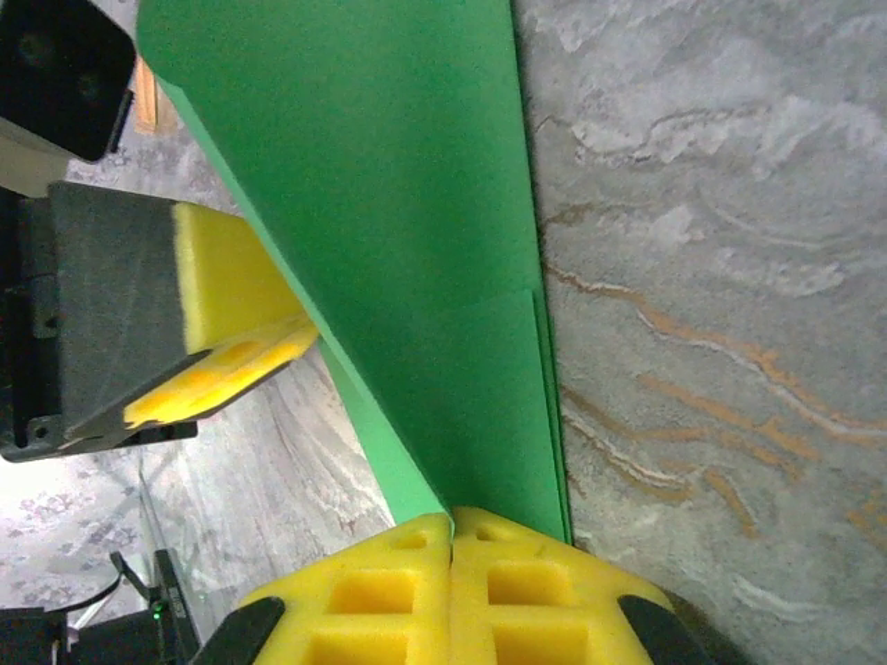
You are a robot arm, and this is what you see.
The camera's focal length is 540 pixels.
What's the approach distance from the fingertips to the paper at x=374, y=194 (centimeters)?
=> 1.7 centimeters
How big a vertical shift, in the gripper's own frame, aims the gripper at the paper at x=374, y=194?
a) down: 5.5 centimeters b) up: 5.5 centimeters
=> b)
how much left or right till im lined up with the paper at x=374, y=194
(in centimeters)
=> Left: 1.2 centimeters
